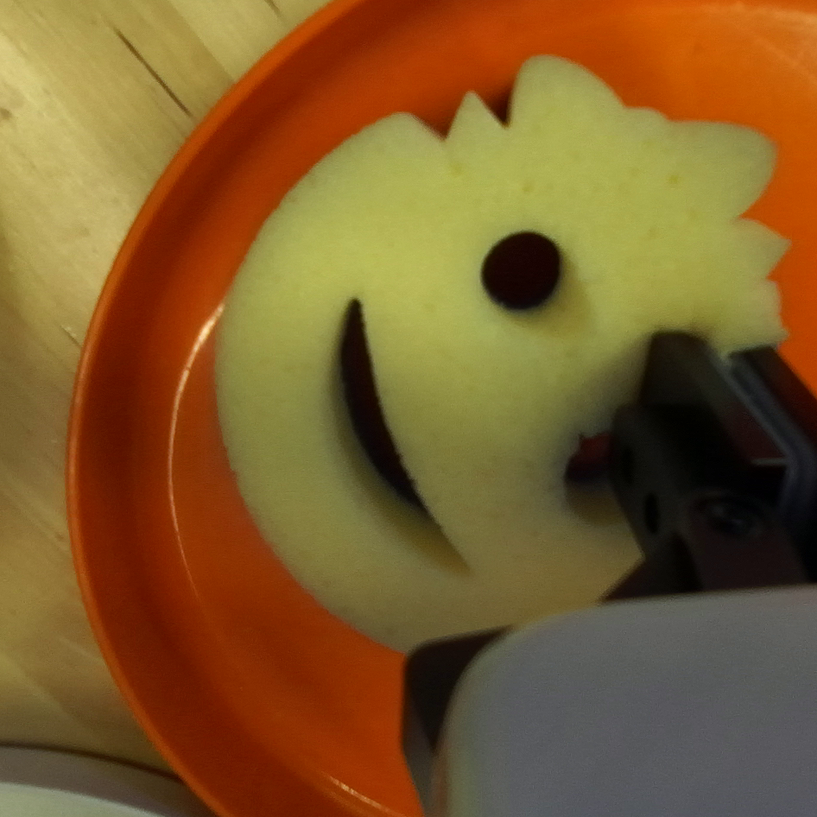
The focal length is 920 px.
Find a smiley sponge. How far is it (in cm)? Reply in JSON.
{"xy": [472, 266], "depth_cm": 15.6}
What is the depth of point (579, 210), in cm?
15.2
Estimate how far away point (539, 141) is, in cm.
15.1
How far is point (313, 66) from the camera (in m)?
0.164
